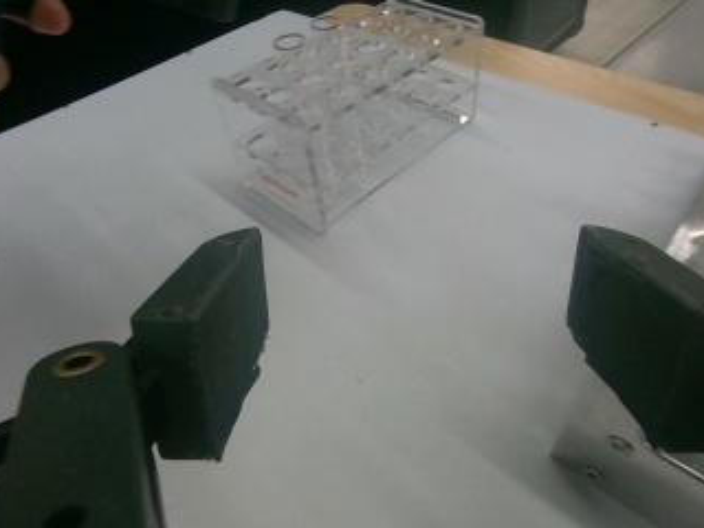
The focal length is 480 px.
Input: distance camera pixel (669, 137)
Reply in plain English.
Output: Along the camera's viewing axis, pixel (669, 137) is 0.314 metres out.
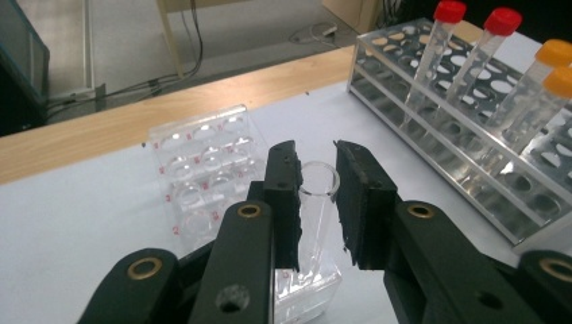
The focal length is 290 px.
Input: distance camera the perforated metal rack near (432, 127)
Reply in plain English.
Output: Along the camera's viewing axis, the perforated metal rack near (432, 127) is 0.275 metres out.
